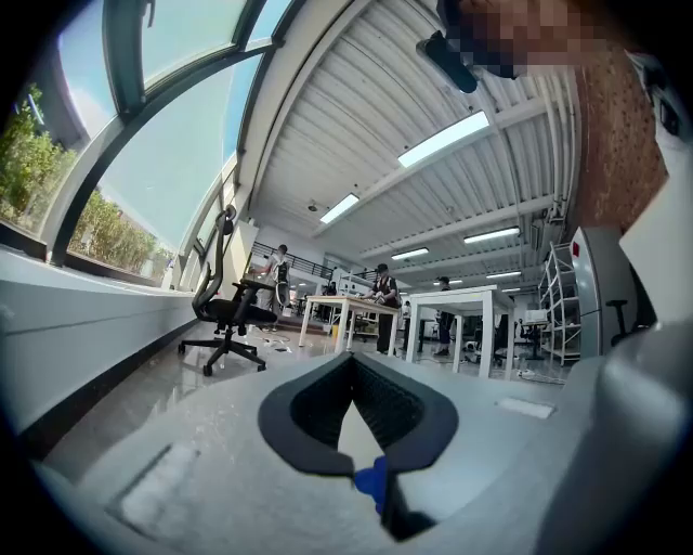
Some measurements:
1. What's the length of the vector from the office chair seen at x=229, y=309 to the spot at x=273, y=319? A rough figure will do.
1 foot
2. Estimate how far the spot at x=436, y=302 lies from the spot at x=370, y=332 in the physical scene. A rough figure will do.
13 feet
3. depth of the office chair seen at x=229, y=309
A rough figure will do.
3 feet
